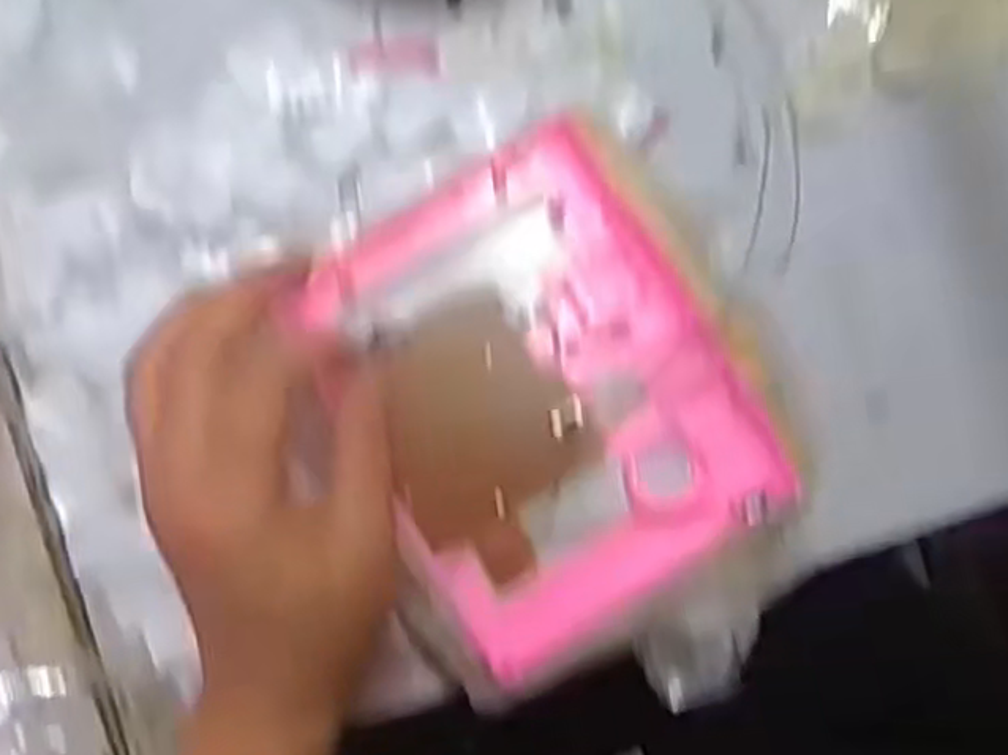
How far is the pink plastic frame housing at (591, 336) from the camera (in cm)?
39.1
